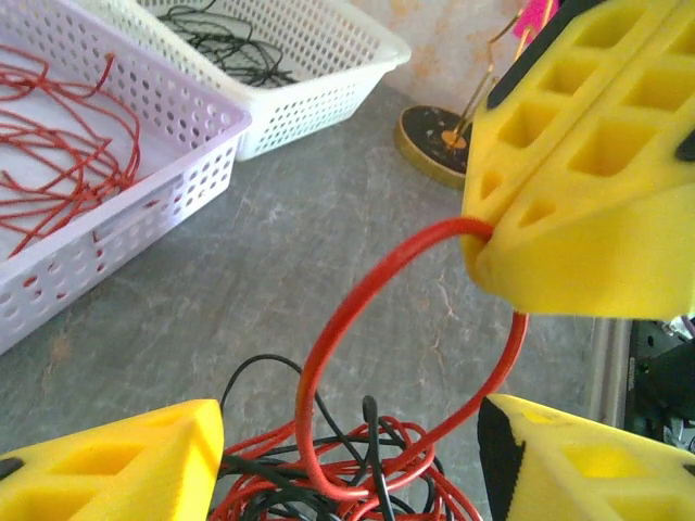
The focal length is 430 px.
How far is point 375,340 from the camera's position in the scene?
0.352 metres

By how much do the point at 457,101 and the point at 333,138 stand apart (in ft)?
0.886

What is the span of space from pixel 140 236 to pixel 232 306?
8.5 centimetres

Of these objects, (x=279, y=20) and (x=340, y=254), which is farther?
(x=279, y=20)

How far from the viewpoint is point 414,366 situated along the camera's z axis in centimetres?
34.8

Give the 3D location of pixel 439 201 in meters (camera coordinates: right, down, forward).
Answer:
(0.114, -0.071, 0.501)

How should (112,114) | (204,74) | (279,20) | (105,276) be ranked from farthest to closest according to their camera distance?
(279,20), (112,114), (204,74), (105,276)

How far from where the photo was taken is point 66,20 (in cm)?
38.0

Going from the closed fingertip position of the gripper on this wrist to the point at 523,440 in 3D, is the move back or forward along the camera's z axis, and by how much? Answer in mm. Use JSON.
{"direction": "back", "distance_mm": 23}

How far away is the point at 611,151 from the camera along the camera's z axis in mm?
76

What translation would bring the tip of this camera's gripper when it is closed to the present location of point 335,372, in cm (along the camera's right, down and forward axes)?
(-0.7, 4.9, 22.9)

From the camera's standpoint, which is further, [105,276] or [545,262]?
[105,276]

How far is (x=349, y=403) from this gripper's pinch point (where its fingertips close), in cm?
22.8

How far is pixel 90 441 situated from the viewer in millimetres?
73

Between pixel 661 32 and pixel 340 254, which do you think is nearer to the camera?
pixel 661 32

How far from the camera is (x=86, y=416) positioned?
25.4 cm

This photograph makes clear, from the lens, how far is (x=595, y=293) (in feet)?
0.252

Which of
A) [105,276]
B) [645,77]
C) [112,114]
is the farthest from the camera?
[112,114]

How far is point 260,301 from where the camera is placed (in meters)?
0.341

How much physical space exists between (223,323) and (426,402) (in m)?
0.167

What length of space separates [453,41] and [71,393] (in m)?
0.638

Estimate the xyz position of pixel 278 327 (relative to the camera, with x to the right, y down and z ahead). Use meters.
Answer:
(-0.049, 0.051, 0.332)

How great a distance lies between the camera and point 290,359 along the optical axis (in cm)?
31.8

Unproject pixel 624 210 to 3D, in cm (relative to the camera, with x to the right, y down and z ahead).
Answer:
(4.3, -0.8, 6.5)

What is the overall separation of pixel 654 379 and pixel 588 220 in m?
0.425

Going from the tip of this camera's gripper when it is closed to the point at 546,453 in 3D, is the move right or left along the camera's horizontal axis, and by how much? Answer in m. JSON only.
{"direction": "right", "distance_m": 0.030}

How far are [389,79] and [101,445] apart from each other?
69.1 centimetres
